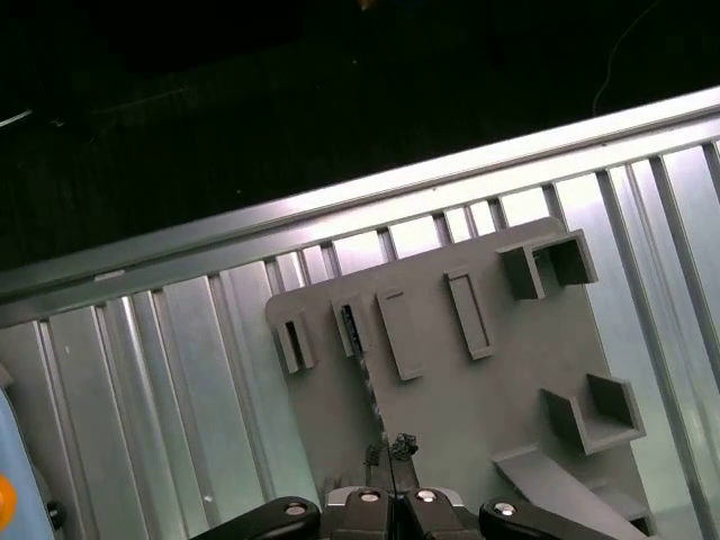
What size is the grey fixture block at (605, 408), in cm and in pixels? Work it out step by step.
Real span ≈ 5.0 cm
Endpoints: (554, 426), (634, 399)
Span in the image = √((634 − 554)² + (426 − 399)²) = 84 px
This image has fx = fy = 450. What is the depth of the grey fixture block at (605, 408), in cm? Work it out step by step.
Depth = focal length × real span ÷ span in the image = 450 × 5.0 ÷ 84 = 26.8 cm
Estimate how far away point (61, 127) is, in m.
1.120
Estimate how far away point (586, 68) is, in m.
1.159
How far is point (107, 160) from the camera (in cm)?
112.1
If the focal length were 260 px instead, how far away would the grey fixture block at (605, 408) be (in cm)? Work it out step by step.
Depth = focal length × real span ÷ span in the image = 260 × 5.0 ÷ 84 = 15.5 cm
